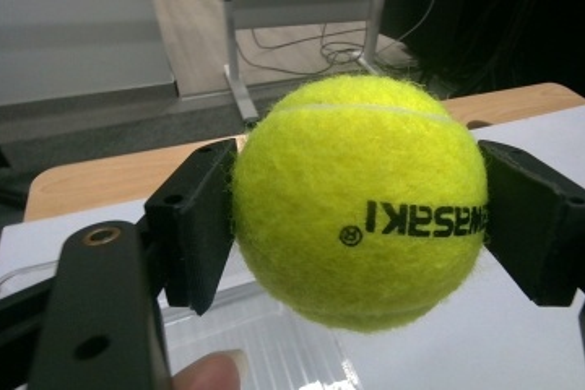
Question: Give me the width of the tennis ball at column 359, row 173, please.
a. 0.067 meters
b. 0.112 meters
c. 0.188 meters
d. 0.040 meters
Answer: a

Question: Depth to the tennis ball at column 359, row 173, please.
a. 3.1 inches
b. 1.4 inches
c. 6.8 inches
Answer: a

